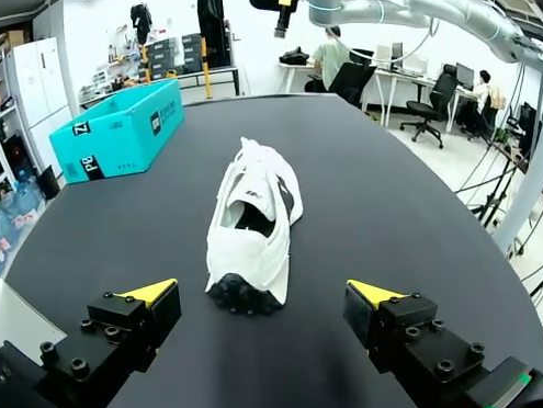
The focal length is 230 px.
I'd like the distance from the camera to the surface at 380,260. Approximately 11.4 in
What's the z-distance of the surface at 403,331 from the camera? Approximately 2.3 in
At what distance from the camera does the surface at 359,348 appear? Approximately 7.9 in
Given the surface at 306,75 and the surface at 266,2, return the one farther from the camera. The surface at 306,75
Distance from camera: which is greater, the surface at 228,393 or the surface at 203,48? The surface at 203,48
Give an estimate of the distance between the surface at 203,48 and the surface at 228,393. Approximately 104.5 in
